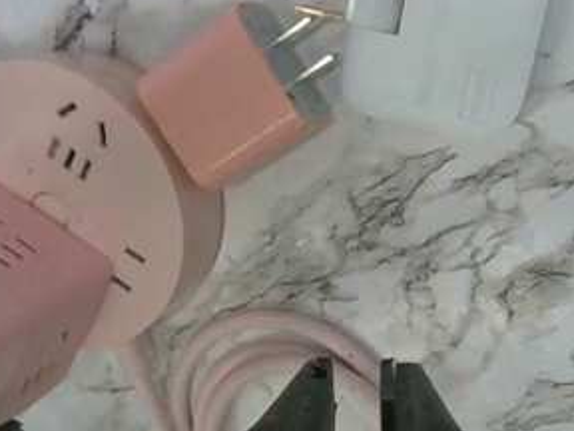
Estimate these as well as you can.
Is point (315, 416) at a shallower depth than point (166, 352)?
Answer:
Yes.
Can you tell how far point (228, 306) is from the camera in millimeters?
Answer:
Roughly 295 mm.
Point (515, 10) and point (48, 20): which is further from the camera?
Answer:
Point (48, 20).
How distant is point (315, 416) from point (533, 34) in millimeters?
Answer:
Roughly 144 mm.
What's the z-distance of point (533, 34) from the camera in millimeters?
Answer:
Roughly 215 mm.
